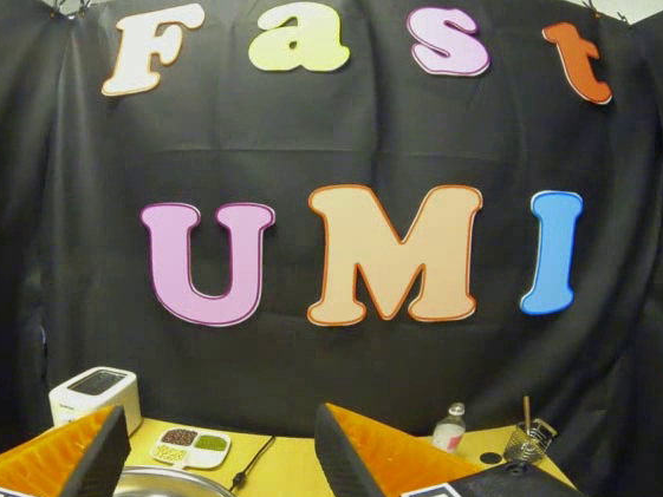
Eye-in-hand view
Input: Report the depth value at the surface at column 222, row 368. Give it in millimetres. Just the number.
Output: 673
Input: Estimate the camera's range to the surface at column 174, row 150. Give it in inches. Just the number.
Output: 26.4
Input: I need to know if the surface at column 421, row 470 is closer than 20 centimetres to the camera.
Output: Yes.
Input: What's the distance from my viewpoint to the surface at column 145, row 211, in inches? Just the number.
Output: 26.4
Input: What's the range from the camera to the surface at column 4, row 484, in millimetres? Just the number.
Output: 49
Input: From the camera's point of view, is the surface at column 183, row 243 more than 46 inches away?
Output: No.
